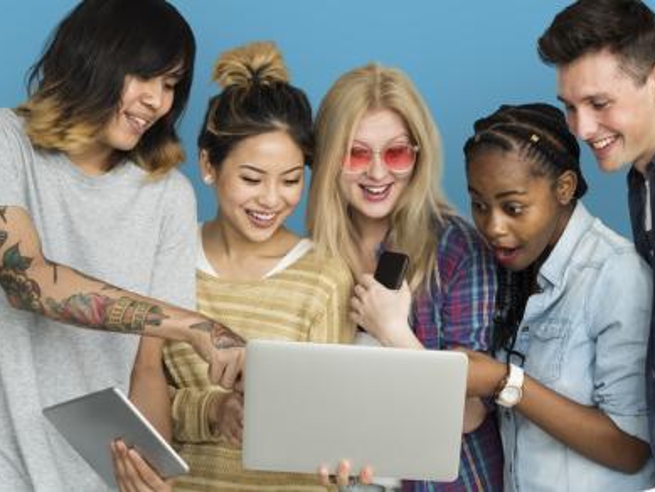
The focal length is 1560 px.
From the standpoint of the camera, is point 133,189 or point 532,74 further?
point 532,74

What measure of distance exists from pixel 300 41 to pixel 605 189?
97 cm

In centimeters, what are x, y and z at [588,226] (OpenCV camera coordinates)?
(58, -4, 343)

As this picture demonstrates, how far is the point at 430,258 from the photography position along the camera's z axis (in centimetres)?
352

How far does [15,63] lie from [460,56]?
1284 millimetres

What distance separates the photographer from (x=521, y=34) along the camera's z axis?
4443 mm

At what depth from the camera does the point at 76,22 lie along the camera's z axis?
3.26 metres

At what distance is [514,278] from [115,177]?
0.92m

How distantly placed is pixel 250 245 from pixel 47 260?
61 cm

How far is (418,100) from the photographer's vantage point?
11.9 ft

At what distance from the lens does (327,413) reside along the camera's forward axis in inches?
116

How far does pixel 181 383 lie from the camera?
3.49 meters

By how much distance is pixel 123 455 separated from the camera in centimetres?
310

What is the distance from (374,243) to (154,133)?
22.7 inches

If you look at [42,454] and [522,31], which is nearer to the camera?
[42,454]

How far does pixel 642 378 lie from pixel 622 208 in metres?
1.14

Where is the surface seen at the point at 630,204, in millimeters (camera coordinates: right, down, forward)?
(670, -91, 3436)

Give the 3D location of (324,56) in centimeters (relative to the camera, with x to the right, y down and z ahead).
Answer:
(-1, -55, 453)

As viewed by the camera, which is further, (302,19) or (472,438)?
(302,19)

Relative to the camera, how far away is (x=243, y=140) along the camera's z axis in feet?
11.5

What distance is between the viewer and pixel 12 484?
10.0ft
